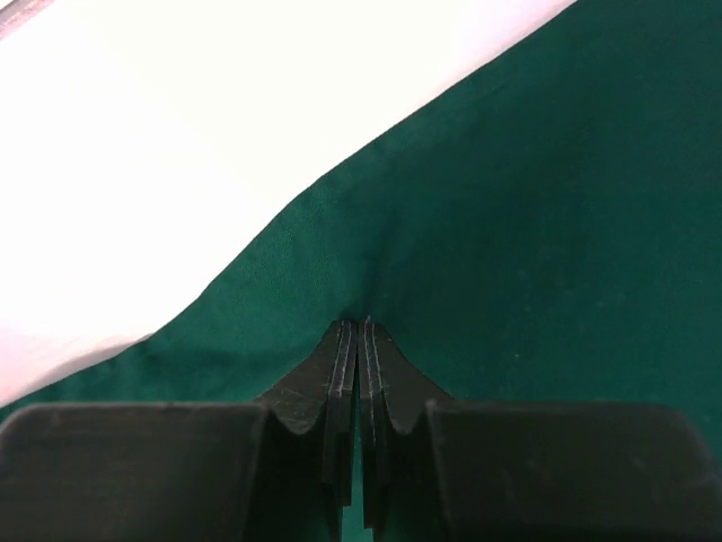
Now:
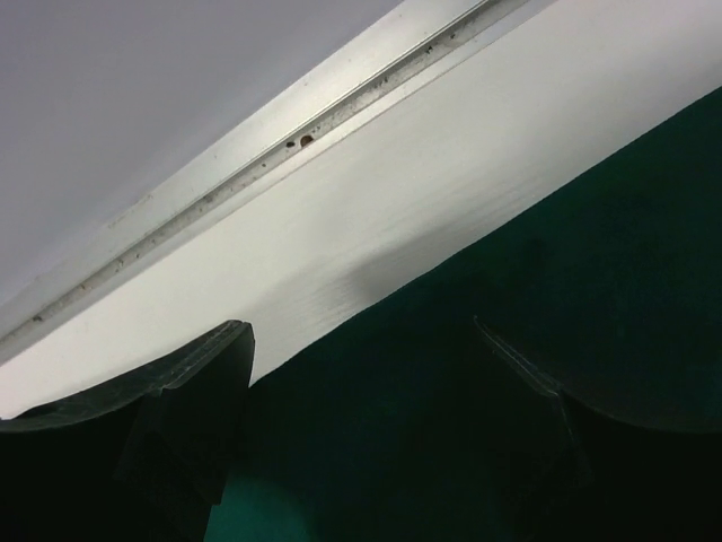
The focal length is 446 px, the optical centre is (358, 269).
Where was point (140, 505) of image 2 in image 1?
on the gripper
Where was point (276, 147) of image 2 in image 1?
out of view
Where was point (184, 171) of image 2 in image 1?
out of view
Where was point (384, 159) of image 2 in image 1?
out of view
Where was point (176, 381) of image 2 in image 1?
on the gripper
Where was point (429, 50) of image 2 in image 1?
out of view
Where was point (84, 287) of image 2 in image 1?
out of view
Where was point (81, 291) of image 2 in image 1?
out of view
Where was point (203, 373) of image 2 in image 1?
on the gripper
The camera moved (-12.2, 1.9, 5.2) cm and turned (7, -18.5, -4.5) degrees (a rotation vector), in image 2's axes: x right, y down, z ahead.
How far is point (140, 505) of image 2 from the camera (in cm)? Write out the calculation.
Same point in image 1: it moves with the camera, so can't triangulate
Depth ≈ 7.5 cm
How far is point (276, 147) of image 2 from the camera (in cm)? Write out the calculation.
Same point in image 1: out of view, so can't triangulate
Depth ≈ 21.1 cm
